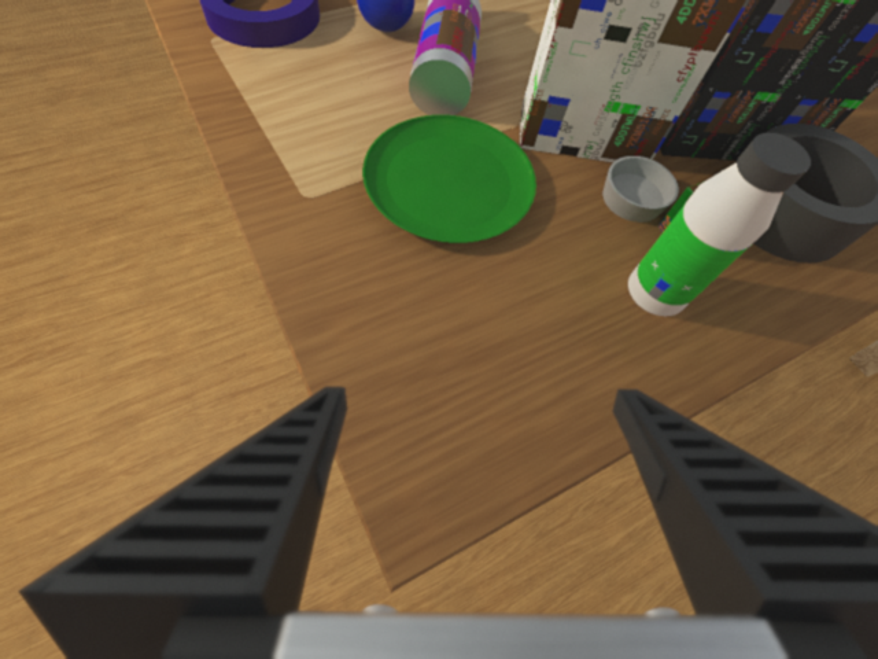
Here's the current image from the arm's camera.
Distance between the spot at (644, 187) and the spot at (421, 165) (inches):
7.4
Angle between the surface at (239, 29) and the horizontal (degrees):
90
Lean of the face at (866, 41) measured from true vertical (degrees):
0
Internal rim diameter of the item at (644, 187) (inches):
2.1
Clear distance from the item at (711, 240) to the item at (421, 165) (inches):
3.6
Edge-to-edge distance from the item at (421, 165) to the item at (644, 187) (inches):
2.3
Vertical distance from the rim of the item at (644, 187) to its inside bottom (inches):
0.6
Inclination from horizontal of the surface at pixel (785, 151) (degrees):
0
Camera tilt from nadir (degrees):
29
